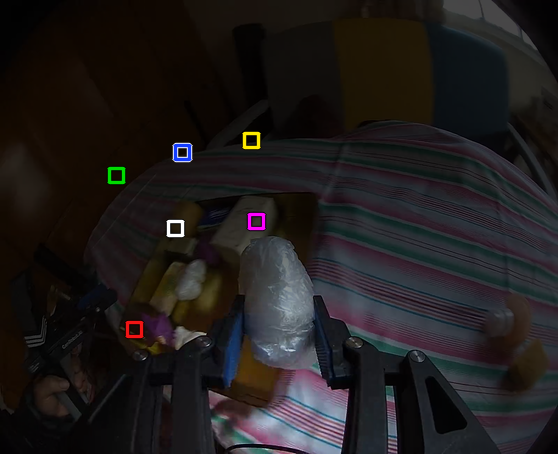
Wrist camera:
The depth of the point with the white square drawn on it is 354 mm.
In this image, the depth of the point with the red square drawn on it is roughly 263 mm.
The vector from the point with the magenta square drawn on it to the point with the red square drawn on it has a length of 256 mm.
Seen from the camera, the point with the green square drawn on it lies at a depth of 786 mm.
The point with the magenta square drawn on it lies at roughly 288 mm from the camera.
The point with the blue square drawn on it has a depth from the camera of 1089 mm.
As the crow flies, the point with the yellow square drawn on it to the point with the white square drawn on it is 922 mm.
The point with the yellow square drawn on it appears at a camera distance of 1093 mm.
